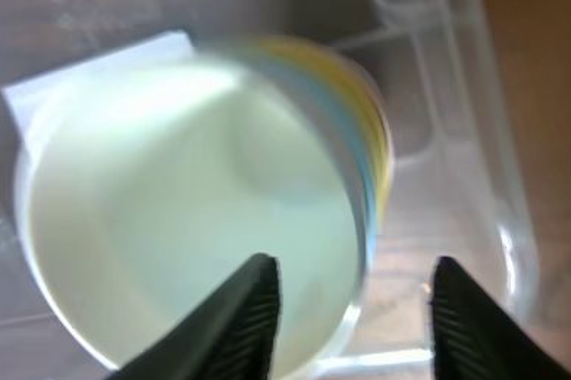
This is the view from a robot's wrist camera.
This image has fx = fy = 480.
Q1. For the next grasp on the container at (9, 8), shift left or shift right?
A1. left

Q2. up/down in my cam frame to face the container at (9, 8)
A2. up

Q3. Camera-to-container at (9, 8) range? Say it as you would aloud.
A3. twenty-six centimetres

